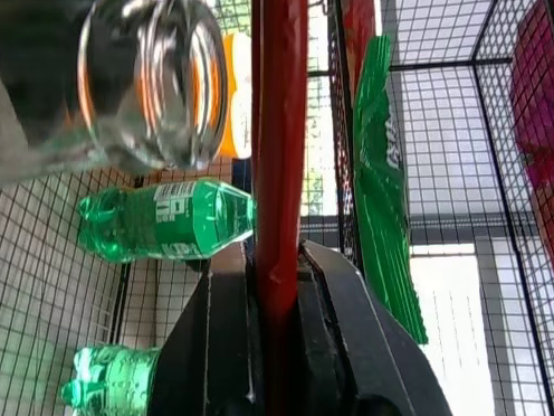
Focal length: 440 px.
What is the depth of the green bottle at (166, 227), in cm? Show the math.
Real size: about 5.3 cm
Edges: (165, 183), (167, 257)
Size in pixels = sqrt((167 - 165)^2 + (257 - 183)^2) = 74 px
Depth = focal length * real size / size in pixels = 440 * 5.3 / 74 = 31.5 cm
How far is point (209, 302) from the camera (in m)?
0.070
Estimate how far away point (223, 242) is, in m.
0.318
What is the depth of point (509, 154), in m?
0.348
